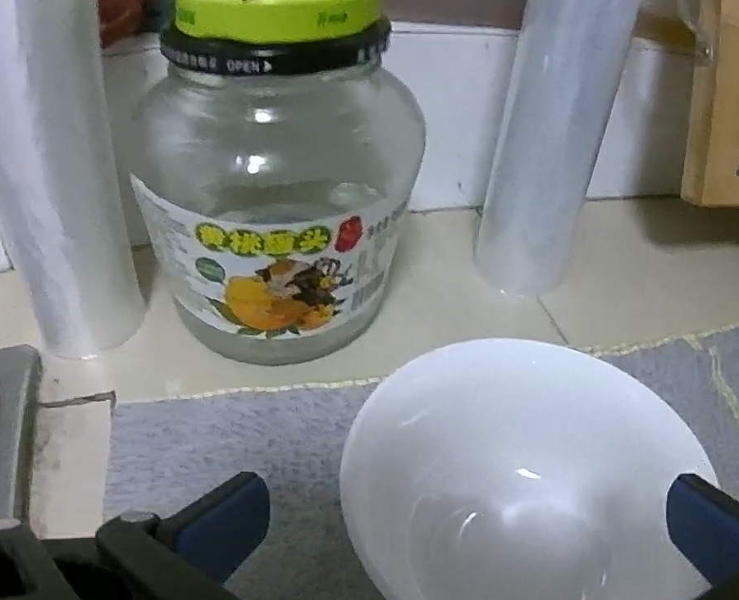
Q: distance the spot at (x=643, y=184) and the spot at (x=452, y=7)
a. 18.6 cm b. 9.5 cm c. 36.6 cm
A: a
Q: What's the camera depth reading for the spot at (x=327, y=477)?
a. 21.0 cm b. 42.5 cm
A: a
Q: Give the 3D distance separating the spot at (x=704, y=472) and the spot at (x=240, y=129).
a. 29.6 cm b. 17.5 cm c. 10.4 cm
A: b
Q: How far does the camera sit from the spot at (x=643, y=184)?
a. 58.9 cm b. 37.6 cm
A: b
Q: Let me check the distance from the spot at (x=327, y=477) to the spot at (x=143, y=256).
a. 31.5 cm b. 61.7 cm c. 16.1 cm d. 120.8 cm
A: c
